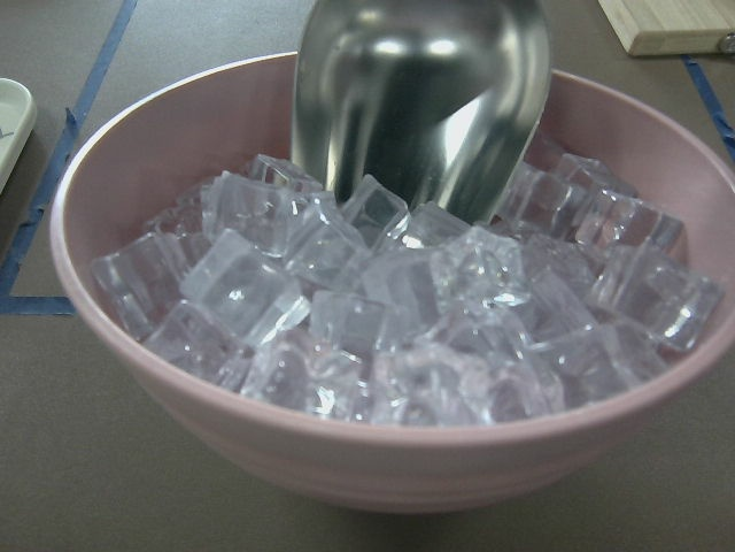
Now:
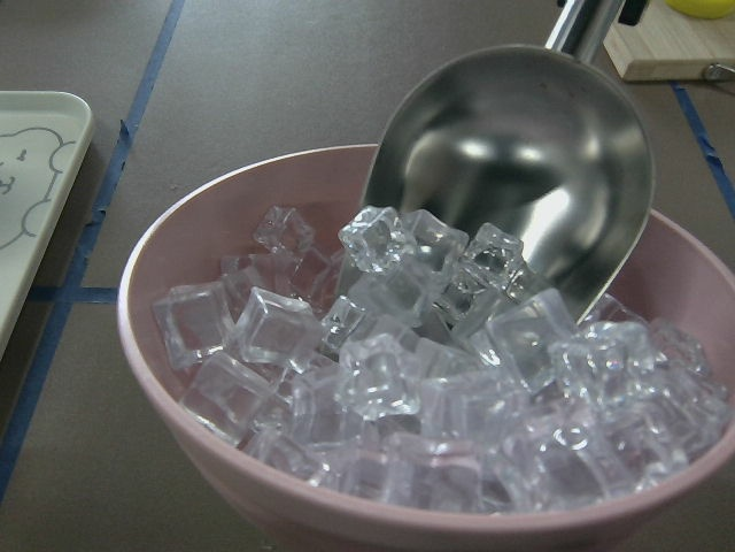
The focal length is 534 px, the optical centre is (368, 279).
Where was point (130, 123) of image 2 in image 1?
[78, 112]
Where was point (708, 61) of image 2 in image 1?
[724, 31]
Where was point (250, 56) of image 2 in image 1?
[215, 36]
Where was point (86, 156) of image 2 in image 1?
[26, 148]
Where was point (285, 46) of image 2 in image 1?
[254, 25]
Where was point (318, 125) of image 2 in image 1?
hidden
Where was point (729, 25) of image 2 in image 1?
out of view
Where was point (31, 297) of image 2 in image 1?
out of view
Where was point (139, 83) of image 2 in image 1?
[91, 67]
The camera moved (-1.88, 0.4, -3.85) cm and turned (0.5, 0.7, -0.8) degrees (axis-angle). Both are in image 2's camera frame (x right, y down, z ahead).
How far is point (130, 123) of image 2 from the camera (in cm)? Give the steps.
Match in image 1: (78, 112)
Lens distortion: small
Without the rotation = (78, 112) rotated by (-0.5, -0.7, 0.8) degrees = (73, 112)
Parallax in x = 73 − 130 = -57 px
Pixels from centre = 73 − 368 = -295 px
Depth = (focal length × move right − pixels from centre × move ahead) ÷ parallax = (534 × (-1.88) − (-295) × (-3.85)) ÷ (-57) = (-1003.92 − 1135.75) ÷ (-57) = -2139.67 ÷ (-57) = 37.5 cm
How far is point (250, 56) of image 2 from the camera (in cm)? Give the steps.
Match in image 1: (215, 36)
Lens distortion: small
Without the rotation = (215, 36) rotated by (-0.5, -0.7, 0.8) degrees = (212, 39)
Parallax in x = 212 − 250 = -38 px
Pixels from centre = 212 − 368 = -156 px
Depth = (focal length × move right − pixels from centre × move ahead) ÷ parallax = (534 × (-1.88) − (-156) × (-3.85)) ÷ (-38) = (-1003.92 − 600.6) ÷ (-38) = -1604.52 ÷ (-38) = 42.2 cm
